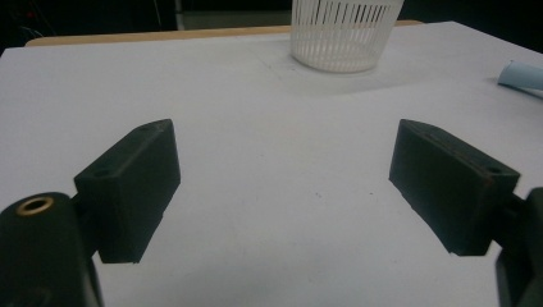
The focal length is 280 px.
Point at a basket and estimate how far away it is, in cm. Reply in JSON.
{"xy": [342, 28], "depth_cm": 31.2}
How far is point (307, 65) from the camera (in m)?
0.364
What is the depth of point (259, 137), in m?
0.235
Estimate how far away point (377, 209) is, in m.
0.186
